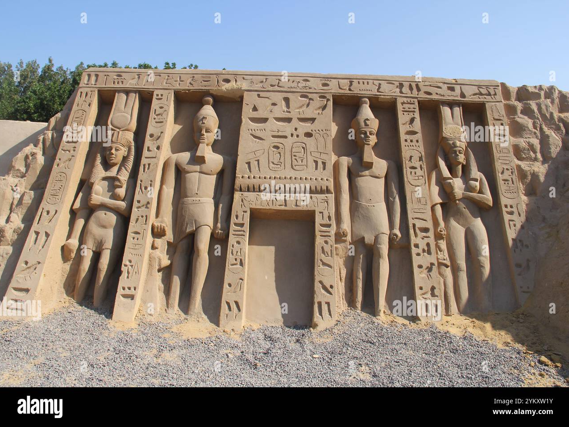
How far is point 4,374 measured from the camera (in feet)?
19.1

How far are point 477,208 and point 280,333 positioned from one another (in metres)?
4.04

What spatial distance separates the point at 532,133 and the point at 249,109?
17.2 ft

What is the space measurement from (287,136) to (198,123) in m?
1.62

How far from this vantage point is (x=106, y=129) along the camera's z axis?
8825 millimetres

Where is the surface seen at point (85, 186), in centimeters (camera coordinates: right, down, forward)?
(-344, -47, 843)

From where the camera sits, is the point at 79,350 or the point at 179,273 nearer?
the point at 79,350

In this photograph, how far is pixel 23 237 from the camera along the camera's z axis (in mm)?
8045

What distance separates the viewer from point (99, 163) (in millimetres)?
8528

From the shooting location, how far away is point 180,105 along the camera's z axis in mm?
9354

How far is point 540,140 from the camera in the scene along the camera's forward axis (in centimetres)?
906

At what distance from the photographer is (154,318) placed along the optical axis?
7409 millimetres

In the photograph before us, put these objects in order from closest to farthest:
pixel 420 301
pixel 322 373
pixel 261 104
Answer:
pixel 322 373 < pixel 420 301 < pixel 261 104

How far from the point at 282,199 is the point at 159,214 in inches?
82.2

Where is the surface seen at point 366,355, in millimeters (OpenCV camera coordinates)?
(1084, 1880, 6479)

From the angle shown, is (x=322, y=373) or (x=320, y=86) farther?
(x=320, y=86)

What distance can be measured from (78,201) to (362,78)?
18.3ft

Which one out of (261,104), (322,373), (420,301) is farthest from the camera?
(261,104)

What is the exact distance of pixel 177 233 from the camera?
8.07m

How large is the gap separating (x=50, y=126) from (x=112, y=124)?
1.29m

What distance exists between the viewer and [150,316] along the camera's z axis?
7444mm

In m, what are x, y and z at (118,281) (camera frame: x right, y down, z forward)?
(-2.69, 1.10, 7.92)

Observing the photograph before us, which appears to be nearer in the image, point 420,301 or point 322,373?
point 322,373
